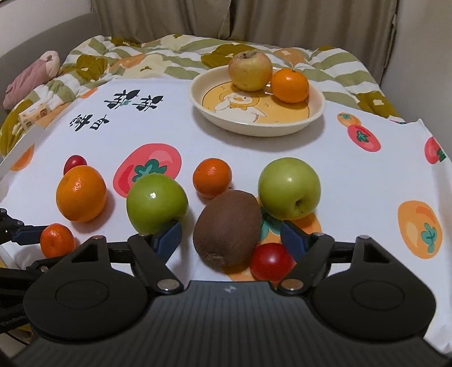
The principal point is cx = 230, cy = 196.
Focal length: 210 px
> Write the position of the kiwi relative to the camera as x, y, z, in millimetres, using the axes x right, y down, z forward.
(-1, 34, 118)
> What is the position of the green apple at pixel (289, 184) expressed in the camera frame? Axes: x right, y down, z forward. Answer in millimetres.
(46, 7, 156)
